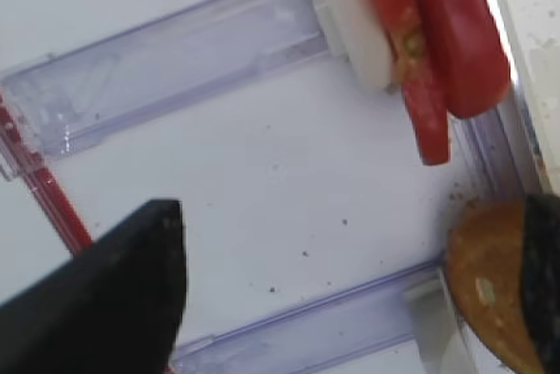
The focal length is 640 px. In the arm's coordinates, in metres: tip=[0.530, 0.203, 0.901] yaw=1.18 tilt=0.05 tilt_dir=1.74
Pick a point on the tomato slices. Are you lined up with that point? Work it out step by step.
Tomato slices: pixel (434, 34)
Going straight down, the gripper lands at: (335, 54)
Gap right in the picture: about 0.026 m
Gap up in the picture: about 0.024 m
Picture right, in the arm's axes = (cos(yaw), sin(yaw)) = (cos(1.18), sin(1.18)) = (0.381, 0.925)
Picture up, in the arm's axes = (-sin(yaw), cos(yaw)) = (-0.925, 0.381)
Move = gap right * picture right + gap up * picture up = 0.026 * (0.381, 0.925) + 0.024 * (-0.925, 0.381) = (-0.012, 0.033) m
Goal = tip + move = (0.530, 0.203) + (-0.012, 0.033) = (0.518, 0.236) m
Distance to move = sqrt((-0.012)^2 + 0.033^2) = 0.035 m
Lined up (within 0.02 m)? 0.035 >= 0.02, so no
